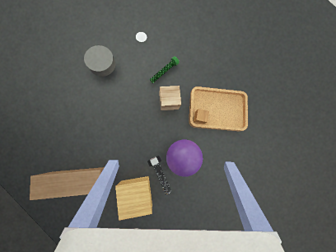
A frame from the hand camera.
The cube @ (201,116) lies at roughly 28.6 centimetres from the camera.
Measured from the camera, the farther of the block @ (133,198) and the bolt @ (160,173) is the bolt.
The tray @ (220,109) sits 31.1 centimetres from the camera.
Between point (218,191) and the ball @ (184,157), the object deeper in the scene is point (218,191).
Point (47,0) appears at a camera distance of 31.9 centimetres.
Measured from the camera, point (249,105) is 32.1 centimetres away.
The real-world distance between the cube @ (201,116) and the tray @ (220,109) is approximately 5.0 centimetres.
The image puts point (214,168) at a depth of 29.7 centimetres.
